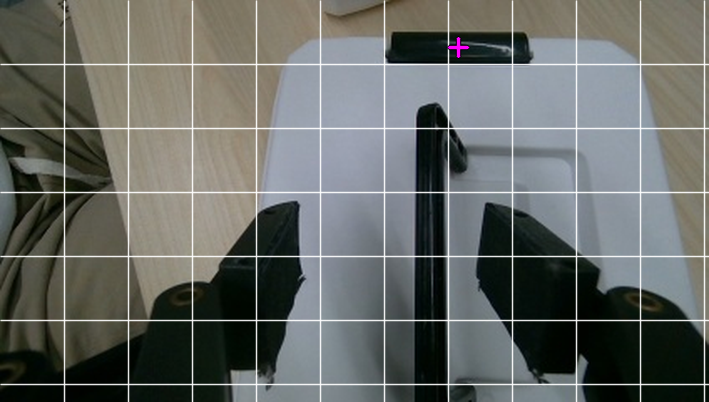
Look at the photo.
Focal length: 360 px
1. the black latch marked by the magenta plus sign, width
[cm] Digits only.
1.7
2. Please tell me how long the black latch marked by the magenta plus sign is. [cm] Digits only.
7.1
